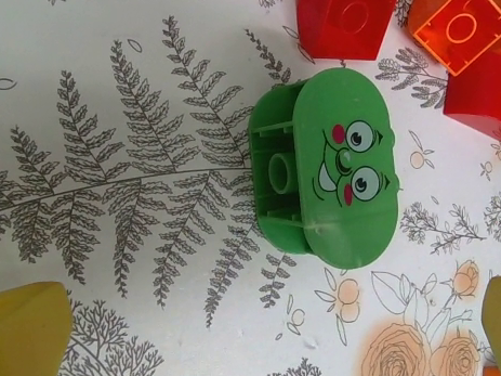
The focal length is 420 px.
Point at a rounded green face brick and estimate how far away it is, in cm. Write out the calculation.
Location: (339, 218)
Opposite edges: (316, 75), (334, 266)
Span in the image = √((334 − 316)² + (266 − 75)²) = 192 px
True span ≈ 5.8 cm
Distance = focal length × true span ÷ span in the image = 420 × 5.8 ÷ 192 = 12.7 cm
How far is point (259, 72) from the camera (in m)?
0.15
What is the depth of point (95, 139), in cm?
12.7
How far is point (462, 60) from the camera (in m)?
0.19
